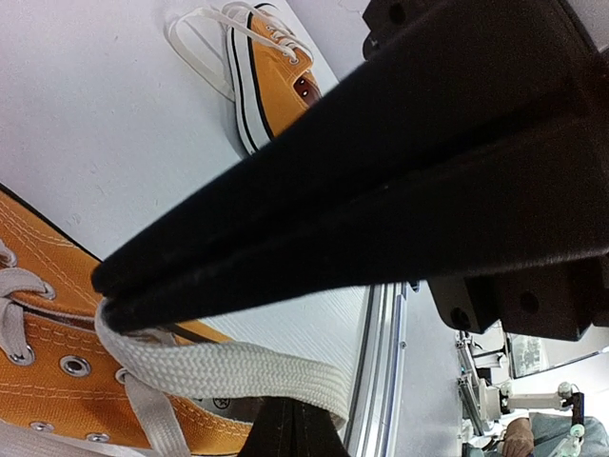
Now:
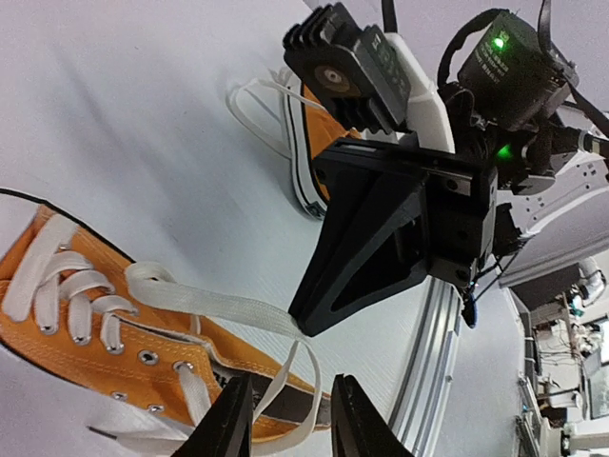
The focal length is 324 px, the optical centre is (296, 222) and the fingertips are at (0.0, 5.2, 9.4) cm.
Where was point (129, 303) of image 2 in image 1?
[39, 278]
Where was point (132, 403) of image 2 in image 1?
[63, 433]
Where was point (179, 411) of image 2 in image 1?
[132, 437]
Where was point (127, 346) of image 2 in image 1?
[40, 351]
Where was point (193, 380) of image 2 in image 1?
[147, 393]
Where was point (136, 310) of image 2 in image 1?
[50, 289]
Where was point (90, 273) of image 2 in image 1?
out of view
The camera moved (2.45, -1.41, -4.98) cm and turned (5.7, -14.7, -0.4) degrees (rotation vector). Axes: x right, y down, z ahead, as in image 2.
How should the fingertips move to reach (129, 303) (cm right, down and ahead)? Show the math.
Same point in image 1: (39, 278)
Lens distortion: too large to triangulate
Estimated depth ~ 14.3 cm
Right of the camera ~ -8.2 cm
Down from the camera ~ 4.0 cm
Offset = (right, down, depth) - fingertips = (-8.2, 4.0, 14.3) - (0.0, 5.2, 9.4) = (-8.2, -1.2, 4.9) cm
Between the fingers? no
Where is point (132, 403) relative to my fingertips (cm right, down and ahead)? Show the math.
Same point in image 1: (63, 433)
Lens distortion: too large to triangulate
Estimated depth ~ 13.2 cm
Right of the camera ~ -8.3 cm
Down from the camera ~ 9.1 cm
Offset = (right, down, depth) - fingertips = (-8.3, 9.1, 13.2) - (0.0, 5.2, 9.4) = (-8.3, 3.9, 3.8) cm
Between the fingers? no
